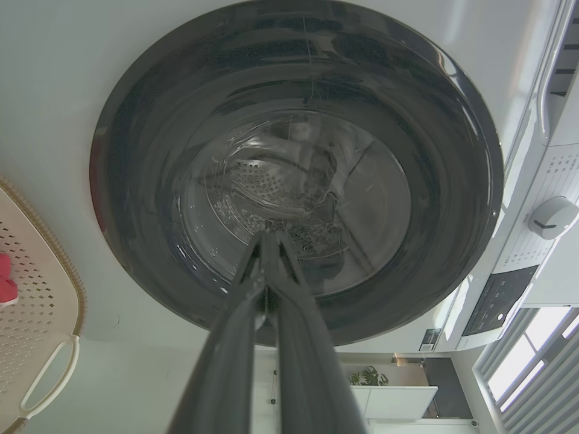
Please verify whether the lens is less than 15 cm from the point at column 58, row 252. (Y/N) N
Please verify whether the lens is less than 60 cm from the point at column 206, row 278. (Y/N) Y
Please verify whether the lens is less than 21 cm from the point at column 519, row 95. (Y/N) N
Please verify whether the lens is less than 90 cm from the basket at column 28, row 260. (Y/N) Y
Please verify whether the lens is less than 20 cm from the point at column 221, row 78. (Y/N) N
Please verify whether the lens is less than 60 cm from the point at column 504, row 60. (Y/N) Y
